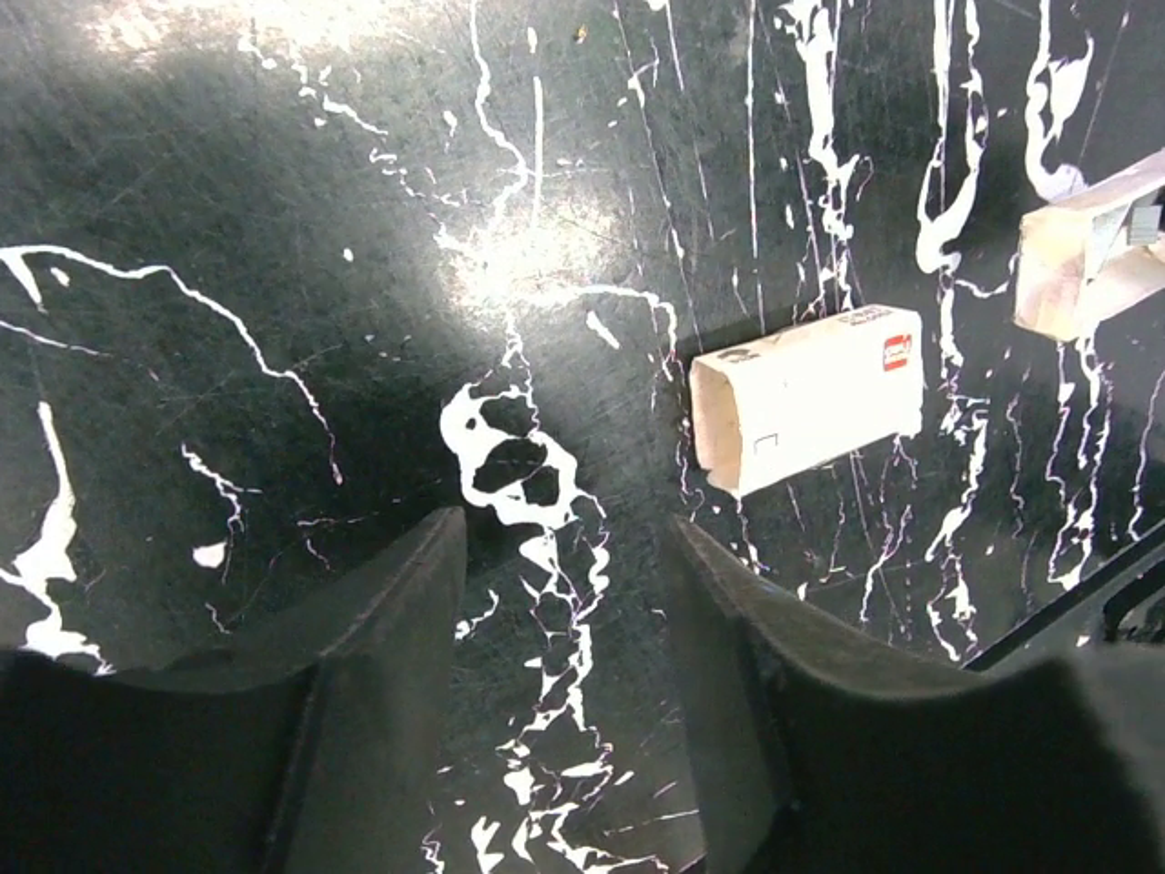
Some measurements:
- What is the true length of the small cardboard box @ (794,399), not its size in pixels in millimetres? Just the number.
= 57
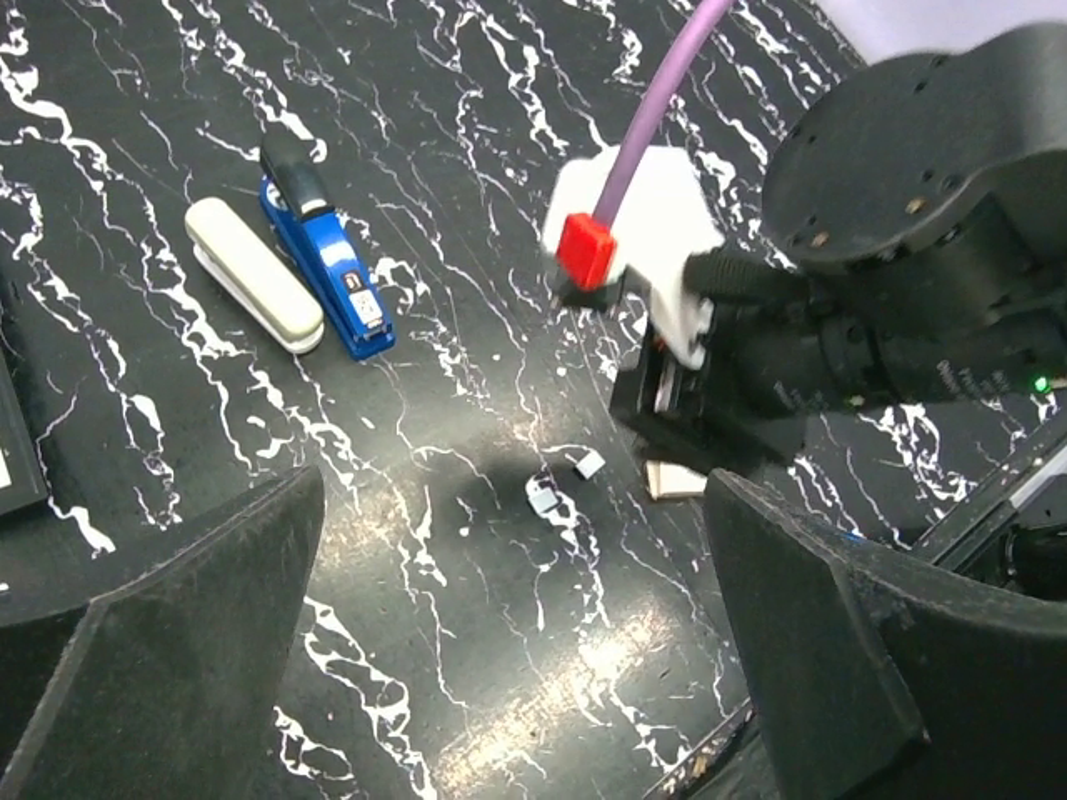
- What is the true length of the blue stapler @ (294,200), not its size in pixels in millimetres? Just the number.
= 156
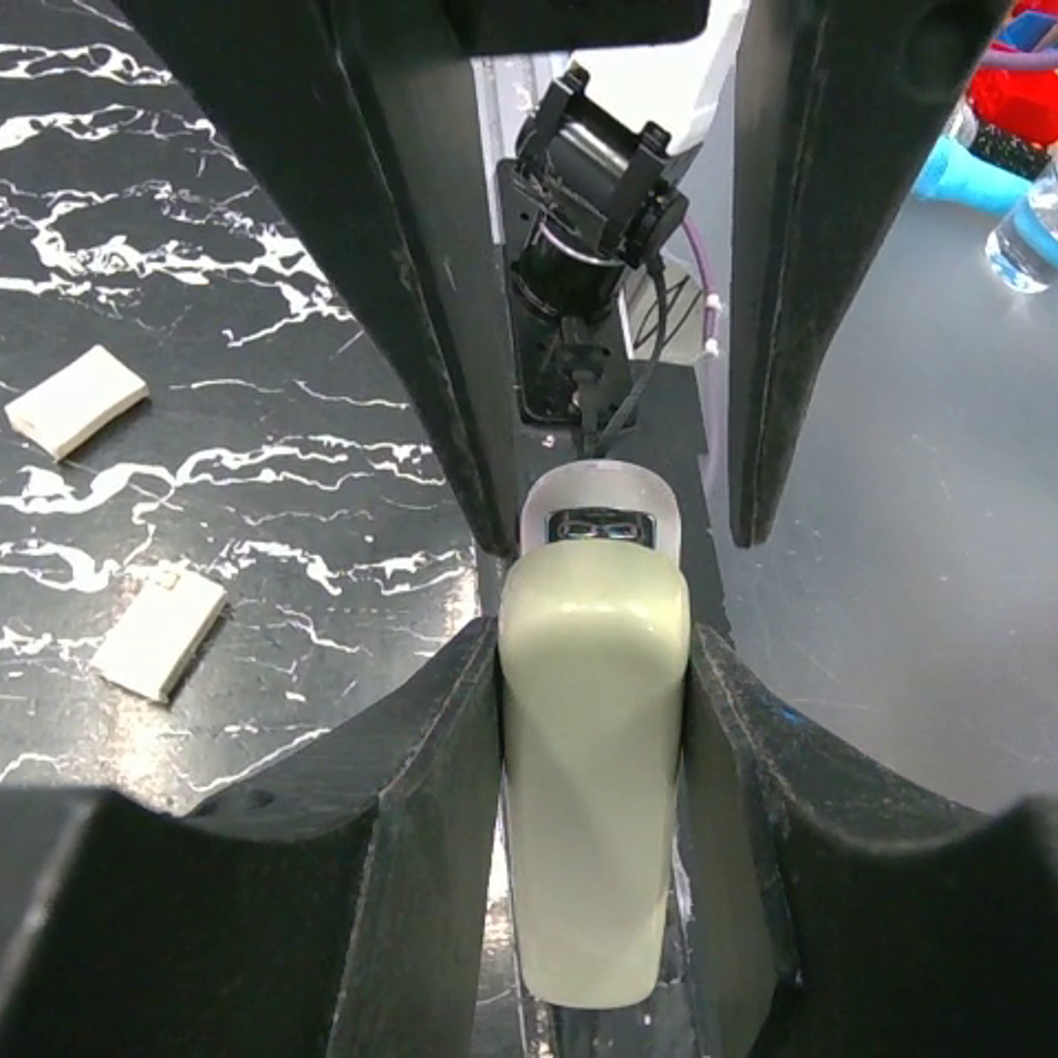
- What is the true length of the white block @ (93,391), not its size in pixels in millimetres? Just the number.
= 54
